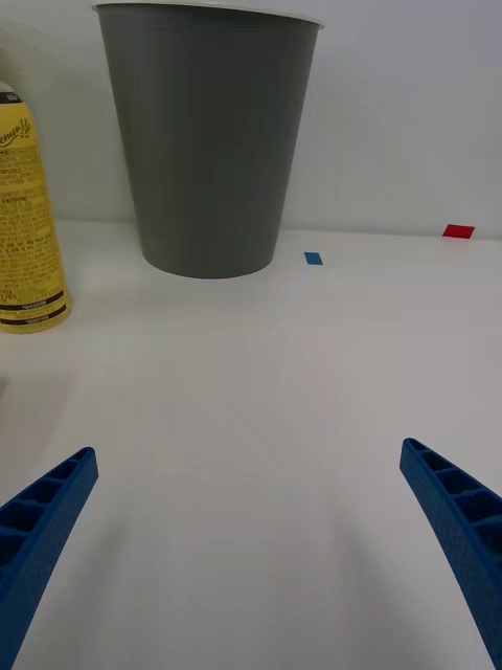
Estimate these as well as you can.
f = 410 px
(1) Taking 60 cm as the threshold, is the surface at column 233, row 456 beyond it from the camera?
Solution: No.
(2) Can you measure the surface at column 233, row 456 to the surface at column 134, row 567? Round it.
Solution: Around 8 cm.
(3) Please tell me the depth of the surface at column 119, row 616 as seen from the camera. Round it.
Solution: Around 17 cm.
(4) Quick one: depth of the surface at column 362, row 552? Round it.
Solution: Around 20 cm.
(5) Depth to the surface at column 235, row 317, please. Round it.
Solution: Around 37 cm.
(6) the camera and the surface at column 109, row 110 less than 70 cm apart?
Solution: Yes.
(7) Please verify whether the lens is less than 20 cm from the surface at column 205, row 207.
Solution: No.
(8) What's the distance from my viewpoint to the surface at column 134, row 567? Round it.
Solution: Around 18 cm.
